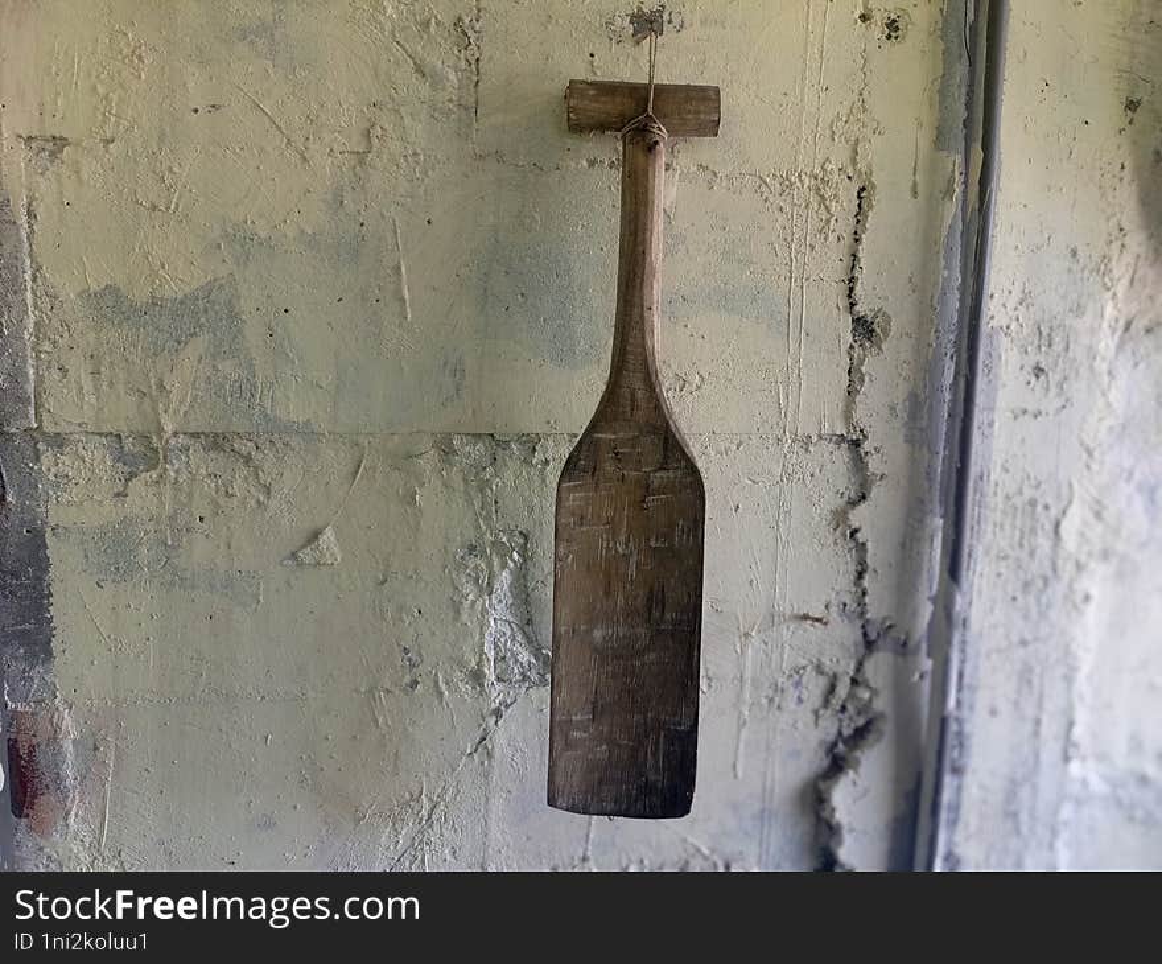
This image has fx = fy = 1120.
[INFO] depth of the t-shaped paddle grip (centimetres): 94.7
[INFO] the paddle handle distance to camera (centimetres): 93.9
[INFO] the spot at pixel 473,400 z distance from camera (centimetres): 100.7
[INFO] distance between the paddle handle near 638,284 and the twine loop near 649,115 (centimetres): 14.2
[INFO] depth to the wooden paddle (centimetres): 96.9
[INFO] measured distance the wooden paddle near 633,513 to the t-shaped paddle grip near 633,102 (centimetres): 34.9
[INFO] depth reading for the twine loop (centimetres): 93.7
